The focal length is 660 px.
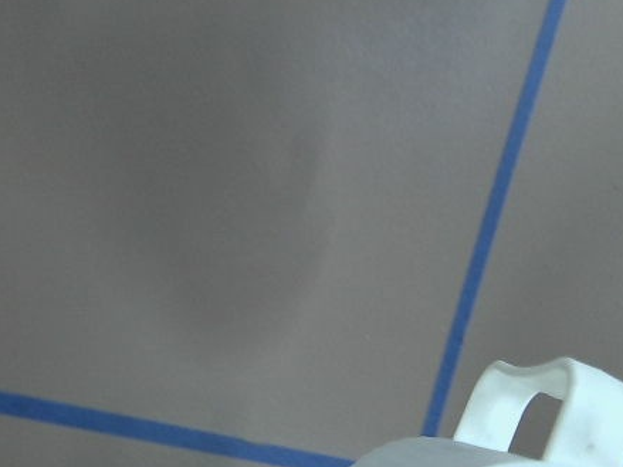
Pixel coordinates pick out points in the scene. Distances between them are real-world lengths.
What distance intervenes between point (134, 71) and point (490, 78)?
176mm

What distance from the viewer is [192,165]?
0.962ft

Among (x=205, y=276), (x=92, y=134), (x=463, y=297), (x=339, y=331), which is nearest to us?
(x=92, y=134)

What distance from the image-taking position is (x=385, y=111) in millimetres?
323

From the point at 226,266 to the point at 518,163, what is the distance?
0.164m

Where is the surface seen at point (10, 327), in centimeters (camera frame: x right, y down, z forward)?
(-12.6, 3.9, 27.1)

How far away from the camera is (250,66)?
29.9cm

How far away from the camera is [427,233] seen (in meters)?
0.337

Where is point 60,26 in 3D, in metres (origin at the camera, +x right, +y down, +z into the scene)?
(-0.102, -0.084, 0.271)

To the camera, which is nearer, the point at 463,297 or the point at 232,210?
the point at 232,210

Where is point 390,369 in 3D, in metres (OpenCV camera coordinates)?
(0.041, 0.070, 0.336)

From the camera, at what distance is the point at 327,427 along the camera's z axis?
1.069 feet

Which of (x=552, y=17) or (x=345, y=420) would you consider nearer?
(x=345, y=420)

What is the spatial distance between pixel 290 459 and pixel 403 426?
0.063m

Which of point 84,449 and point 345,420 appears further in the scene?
point 345,420

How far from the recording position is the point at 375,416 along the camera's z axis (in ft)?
1.099

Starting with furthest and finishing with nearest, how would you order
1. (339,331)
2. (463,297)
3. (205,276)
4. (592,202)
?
1. (592,202)
2. (463,297)
3. (339,331)
4. (205,276)

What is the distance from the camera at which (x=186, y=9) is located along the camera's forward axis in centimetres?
28.8

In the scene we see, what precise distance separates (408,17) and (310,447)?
214mm

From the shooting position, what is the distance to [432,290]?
1.118 ft

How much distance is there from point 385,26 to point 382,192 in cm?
7.8

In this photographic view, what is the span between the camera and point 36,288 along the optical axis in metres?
0.274

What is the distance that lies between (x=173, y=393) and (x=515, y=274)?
190 mm
